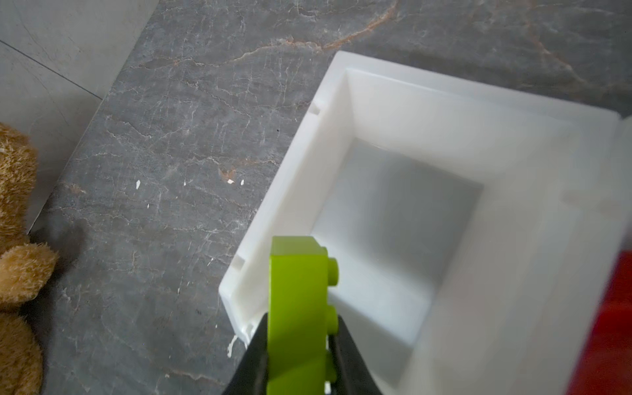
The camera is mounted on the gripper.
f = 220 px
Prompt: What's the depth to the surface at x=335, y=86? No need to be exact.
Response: 12 centimetres

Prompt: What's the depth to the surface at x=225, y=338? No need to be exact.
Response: 19 centimetres

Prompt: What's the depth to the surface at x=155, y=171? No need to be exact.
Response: 26 centimetres

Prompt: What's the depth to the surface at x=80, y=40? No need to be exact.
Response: 34 centimetres

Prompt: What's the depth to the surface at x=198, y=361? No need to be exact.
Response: 20 centimetres

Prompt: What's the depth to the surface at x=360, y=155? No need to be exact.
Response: 19 centimetres

